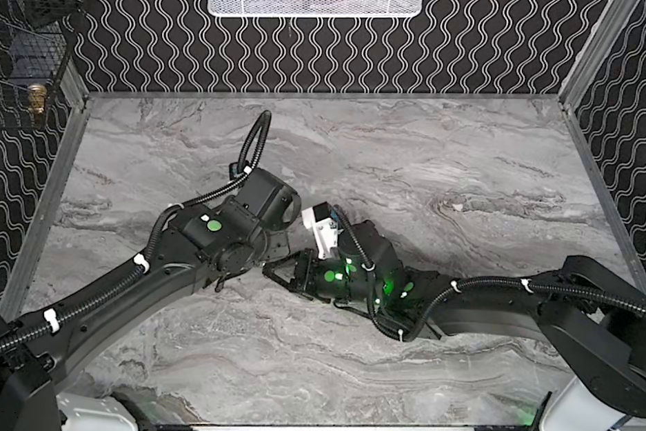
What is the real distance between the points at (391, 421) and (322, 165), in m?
0.500
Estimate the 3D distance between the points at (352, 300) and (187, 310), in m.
0.333
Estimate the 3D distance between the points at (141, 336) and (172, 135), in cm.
44.2
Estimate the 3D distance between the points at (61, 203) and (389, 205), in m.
0.667
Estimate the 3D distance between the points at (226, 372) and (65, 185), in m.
0.525
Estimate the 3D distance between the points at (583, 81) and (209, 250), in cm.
103.1
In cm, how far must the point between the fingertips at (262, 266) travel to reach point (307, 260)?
11.2
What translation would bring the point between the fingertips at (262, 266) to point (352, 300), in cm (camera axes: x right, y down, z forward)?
13.3, 2.6, -9.3
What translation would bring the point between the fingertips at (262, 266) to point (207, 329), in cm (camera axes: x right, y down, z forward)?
-9.9, 12.4, 6.7
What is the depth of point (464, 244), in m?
0.979
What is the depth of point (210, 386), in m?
0.826
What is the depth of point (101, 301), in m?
0.472
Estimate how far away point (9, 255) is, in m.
0.985
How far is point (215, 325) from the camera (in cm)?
88.4
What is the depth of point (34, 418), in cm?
41.3
